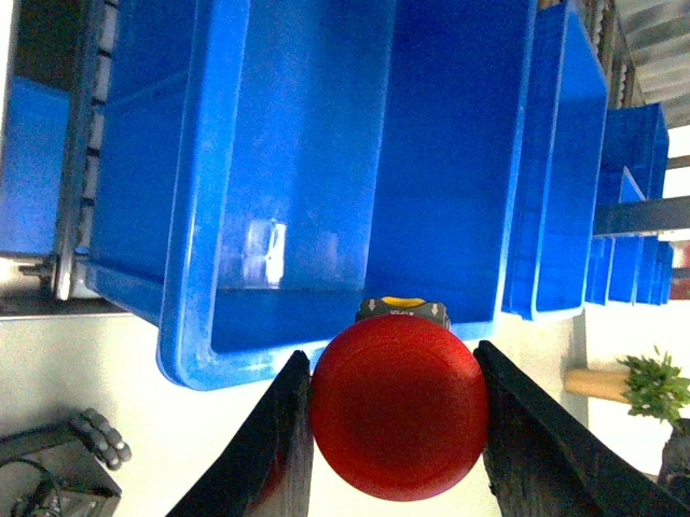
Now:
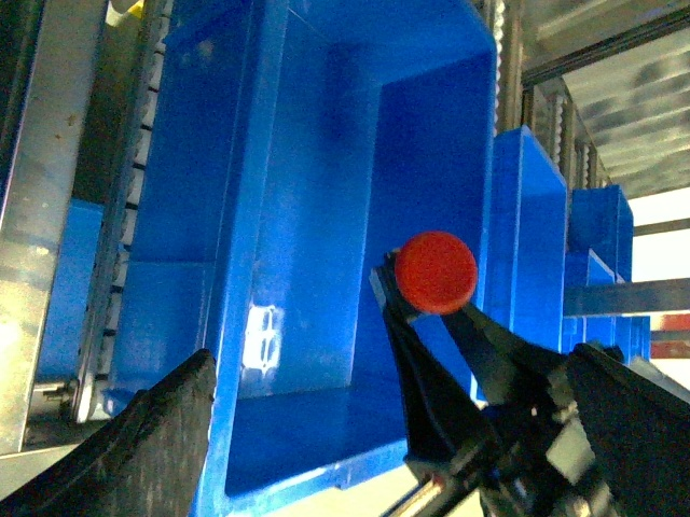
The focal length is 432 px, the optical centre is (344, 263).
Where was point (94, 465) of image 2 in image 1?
on the gripper
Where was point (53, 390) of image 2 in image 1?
[30, 265]
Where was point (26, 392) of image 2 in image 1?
out of view
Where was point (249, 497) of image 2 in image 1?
[240, 356]
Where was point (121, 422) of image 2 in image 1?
on the gripper
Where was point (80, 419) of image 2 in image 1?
[60, 295]
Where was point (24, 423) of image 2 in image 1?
out of view
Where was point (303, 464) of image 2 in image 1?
[309, 337]
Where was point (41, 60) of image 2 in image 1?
out of view
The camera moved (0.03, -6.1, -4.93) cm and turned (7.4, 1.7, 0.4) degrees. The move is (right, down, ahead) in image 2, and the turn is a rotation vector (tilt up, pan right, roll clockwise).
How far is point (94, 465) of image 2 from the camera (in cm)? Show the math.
In image 1: it moves with the camera, so can't triangulate
Depth by eye: about 6.3 cm
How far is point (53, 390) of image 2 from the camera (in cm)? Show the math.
In image 1: (30, 265)
Lens distortion: small
With the camera's turn undone = (30, 265) rotated by (-7.4, -1.7, -0.4) degrees = (7, 324)
Shift in y = 324 - 390 = -66 px
Pixels from centre = 324 - 263 = 61 px
Depth = (focal length * move down - pixels from centre * move ahead) / shift = (432 * (-6.1) - 61 * (-4.93)) / (-66) = (-2635.2 - (-300.73)) / (-66) = -2334.47 / (-66) = 35.4 cm
